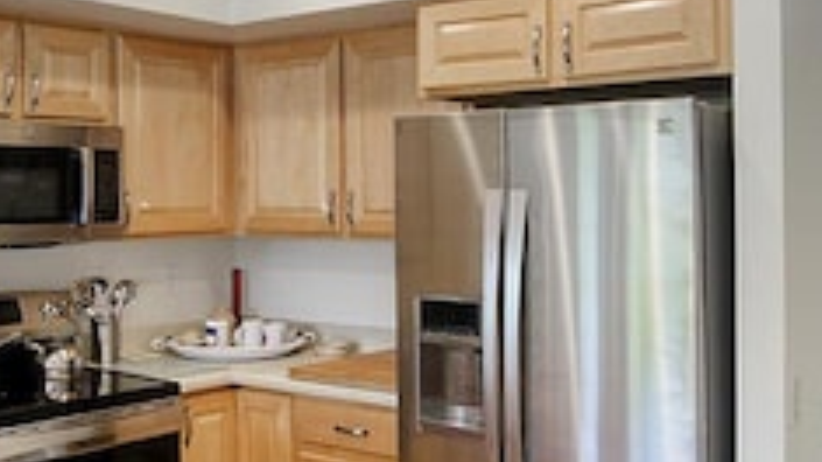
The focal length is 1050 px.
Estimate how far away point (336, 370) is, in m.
3.52
